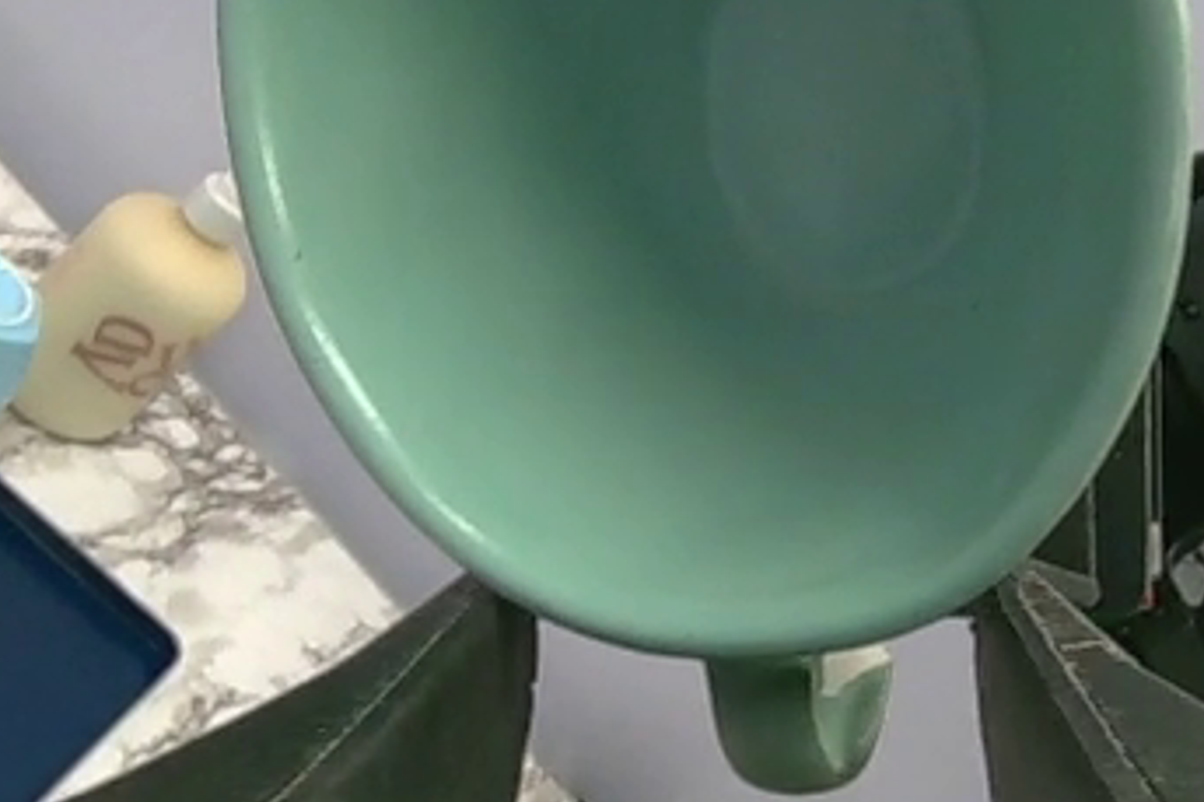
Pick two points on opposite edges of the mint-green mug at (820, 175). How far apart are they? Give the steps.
Physical size: about 8.5 cm
Edges: (236, 175), (1184, 175)
Size in pixels = 1184 - 236 = 948 px
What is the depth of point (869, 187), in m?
0.147
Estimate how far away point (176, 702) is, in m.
0.643
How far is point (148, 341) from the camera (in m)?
0.663
